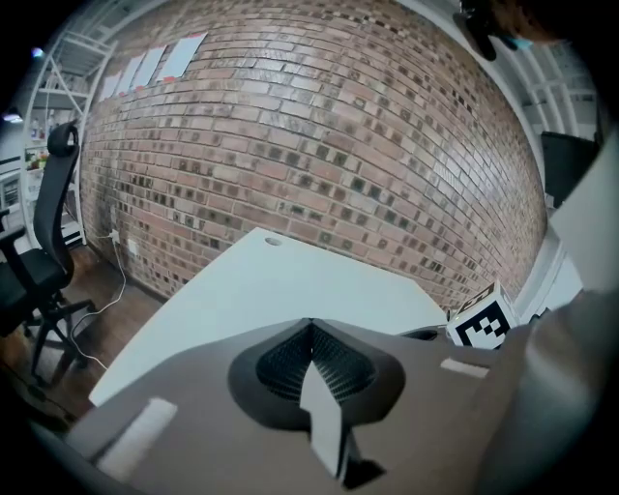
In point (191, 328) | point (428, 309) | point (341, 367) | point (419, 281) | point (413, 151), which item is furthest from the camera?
point (419, 281)

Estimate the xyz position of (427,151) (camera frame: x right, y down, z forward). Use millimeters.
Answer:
(504, -405, 453)

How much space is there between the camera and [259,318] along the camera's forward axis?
0.677 feet

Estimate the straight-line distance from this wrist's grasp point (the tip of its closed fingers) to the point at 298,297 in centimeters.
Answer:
18.3

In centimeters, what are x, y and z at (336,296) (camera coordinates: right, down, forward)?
(6.5, 11.8, 33.1)

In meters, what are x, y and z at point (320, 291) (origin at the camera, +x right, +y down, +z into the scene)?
(0.028, 0.105, 0.328)

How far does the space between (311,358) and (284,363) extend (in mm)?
37

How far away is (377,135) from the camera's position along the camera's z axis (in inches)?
17.50

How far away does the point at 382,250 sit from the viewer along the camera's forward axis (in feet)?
2.015

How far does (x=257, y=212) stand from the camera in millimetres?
547

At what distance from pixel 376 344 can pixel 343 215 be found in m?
0.532

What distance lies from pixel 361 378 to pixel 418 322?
42.3 cm

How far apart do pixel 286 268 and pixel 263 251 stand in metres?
0.088

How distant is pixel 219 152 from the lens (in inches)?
17.94

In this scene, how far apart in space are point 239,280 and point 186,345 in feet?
0.494

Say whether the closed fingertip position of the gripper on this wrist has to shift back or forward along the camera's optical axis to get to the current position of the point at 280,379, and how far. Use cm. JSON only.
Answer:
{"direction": "back", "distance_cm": 4.4}

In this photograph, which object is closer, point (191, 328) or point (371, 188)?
point (191, 328)

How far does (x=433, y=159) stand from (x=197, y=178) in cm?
100.8

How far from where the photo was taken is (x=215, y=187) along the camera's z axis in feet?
1.651

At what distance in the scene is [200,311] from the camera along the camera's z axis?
0.171m

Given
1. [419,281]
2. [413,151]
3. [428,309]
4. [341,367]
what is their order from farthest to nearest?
[419,281] > [413,151] > [428,309] > [341,367]

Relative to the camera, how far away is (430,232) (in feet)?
1.915

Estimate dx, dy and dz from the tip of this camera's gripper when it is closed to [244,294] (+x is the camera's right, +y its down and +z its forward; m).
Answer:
(-0.121, 0.032, 0.128)

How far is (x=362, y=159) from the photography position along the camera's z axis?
1.573 ft

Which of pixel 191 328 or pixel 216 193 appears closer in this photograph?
pixel 191 328

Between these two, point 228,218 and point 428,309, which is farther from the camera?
point 228,218

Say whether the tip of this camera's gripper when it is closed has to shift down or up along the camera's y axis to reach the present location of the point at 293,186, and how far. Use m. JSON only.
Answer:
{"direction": "up", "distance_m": 0.277}
